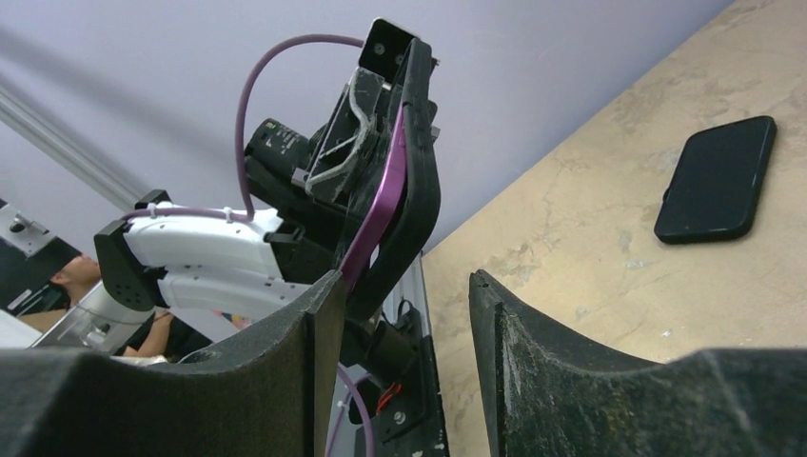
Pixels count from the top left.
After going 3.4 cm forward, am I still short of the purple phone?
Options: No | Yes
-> No
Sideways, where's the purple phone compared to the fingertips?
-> left: 0.4 cm
